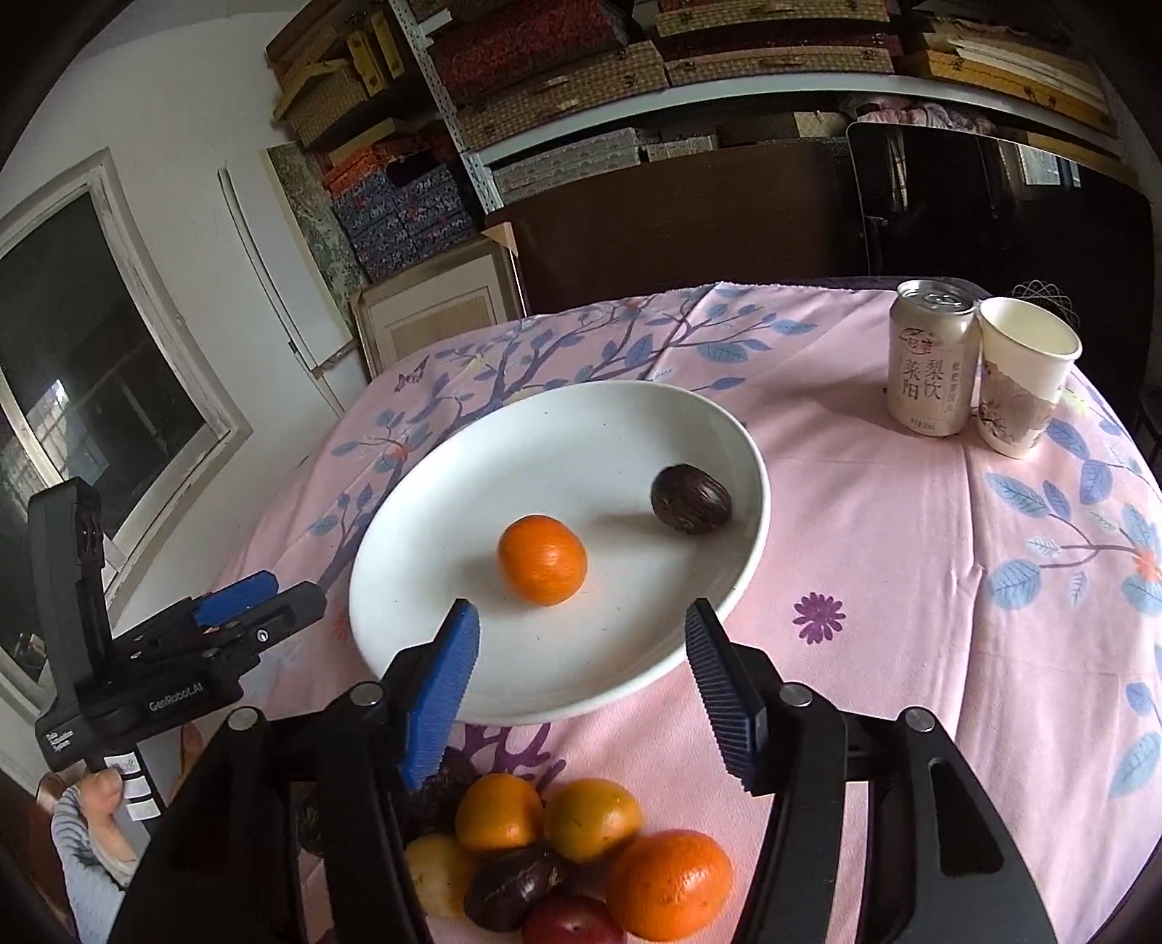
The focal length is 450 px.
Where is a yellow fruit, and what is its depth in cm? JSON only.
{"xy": [590, 818], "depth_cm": 12.8}
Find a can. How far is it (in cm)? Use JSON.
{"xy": [934, 339], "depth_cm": 18.6}
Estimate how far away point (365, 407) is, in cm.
56.6
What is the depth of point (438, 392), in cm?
50.3
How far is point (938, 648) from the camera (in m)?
0.14
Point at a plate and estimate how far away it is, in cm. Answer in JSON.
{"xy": [579, 454], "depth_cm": 32.3}
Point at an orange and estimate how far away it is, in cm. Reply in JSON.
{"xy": [542, 555], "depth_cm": 20.7}
